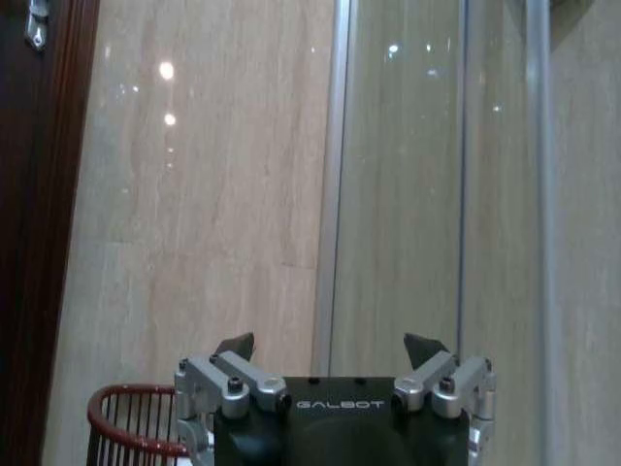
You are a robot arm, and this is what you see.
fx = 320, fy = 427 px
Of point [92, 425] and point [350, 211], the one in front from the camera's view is point [92, 425].
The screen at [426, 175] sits 20.3 in from the camera.
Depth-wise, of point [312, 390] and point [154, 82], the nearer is point [312, 390].
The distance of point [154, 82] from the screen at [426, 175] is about 21.6 in.
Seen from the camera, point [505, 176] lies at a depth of 16.3 in.
